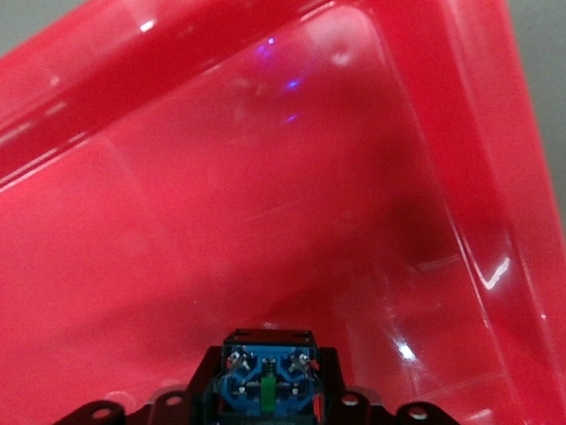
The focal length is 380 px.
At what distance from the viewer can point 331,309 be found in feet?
0.54

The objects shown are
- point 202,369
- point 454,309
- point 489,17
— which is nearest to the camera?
point 489,17

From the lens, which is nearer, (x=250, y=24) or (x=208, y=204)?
(x=250, y=24)

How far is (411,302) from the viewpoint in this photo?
160 mm

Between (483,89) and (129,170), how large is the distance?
4.89 inches

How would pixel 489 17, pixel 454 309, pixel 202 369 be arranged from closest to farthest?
pixel 489 17 < pixel 202 369 < pixel 454 309

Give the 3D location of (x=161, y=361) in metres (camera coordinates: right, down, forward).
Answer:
(-0.056, 0.069, 0.177)

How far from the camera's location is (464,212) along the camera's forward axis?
140 millimetres

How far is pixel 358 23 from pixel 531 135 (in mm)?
69

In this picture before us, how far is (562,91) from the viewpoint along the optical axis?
0.13 m

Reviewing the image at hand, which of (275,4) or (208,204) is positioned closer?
(275,4)

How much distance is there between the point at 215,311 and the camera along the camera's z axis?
166 mm

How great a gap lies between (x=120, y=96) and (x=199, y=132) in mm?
29

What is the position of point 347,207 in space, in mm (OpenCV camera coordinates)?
(25, -2, 146)

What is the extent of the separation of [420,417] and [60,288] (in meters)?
0.15

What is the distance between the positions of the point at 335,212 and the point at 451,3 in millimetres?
77

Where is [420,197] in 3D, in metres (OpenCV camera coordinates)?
(0.052, -0.006, 0.143)

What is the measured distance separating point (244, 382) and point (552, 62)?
15.1cm

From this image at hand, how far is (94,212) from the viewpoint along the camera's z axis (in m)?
0.15

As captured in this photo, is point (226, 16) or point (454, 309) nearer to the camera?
point (226, 16)

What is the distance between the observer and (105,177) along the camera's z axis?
145mm

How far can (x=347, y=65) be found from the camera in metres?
0.13

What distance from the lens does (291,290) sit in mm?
161
